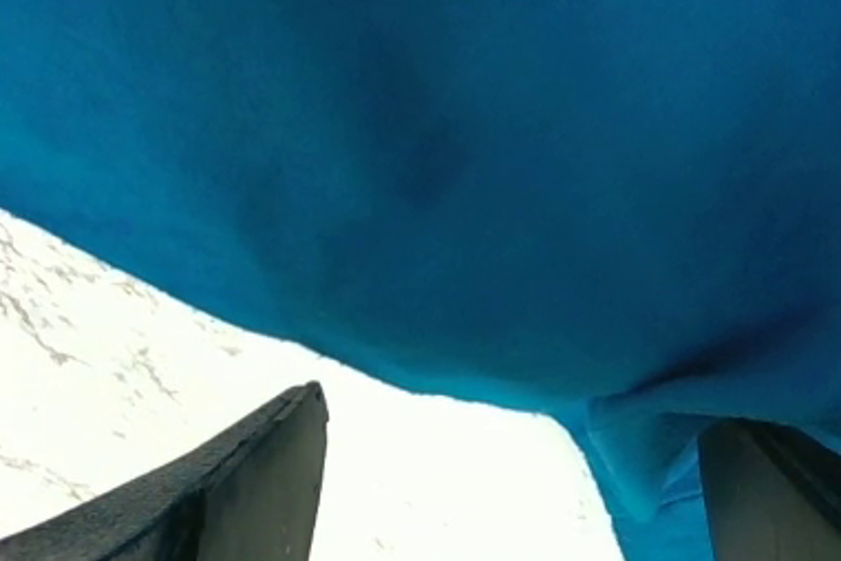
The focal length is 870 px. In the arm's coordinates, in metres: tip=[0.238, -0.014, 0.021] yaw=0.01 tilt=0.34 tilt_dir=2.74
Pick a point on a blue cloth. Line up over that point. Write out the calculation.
Blue cloth: pixel (634, 100)
Spot straight below the gripper: (508, 400)
Offset right in the image ≈ 0.016 m
Offset up in the image ≈ 0.058 m
Image right, in the arm's axes = (cos(yaw), sin(yaw)) = (cos(0.01), sin(0.01)) = (1.000, 0.010)
Image up, in the arm's axes = (-sin(yaw), cos(yaw)) = (-0.010, 1.000)
Move = offset right × image right + offset up × image up = 0.016 × (1.000, 0.010) + 0.058 × (-0.010, 1.000) = (0.015, 0.058) m
New position = tip + move = (0.238, -0.014) + (0.015, 0.058) = (0.253, 0.044) m
Length of the move = √(0.015² + 0.058²) = 0.060 m
Lined up before moving (within 0.02 m)? 0.060 ≥ 0.02, so no
